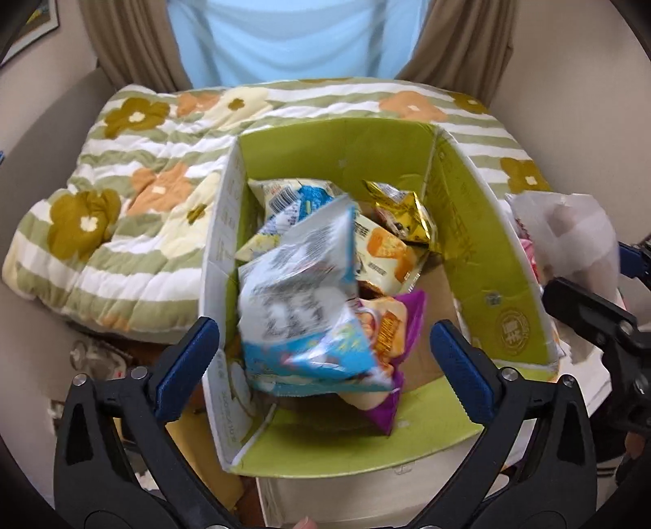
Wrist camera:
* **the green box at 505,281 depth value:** 19.3 centimeters
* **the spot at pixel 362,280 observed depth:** 23.4 centimeters
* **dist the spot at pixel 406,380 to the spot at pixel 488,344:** 9.6 centimeters
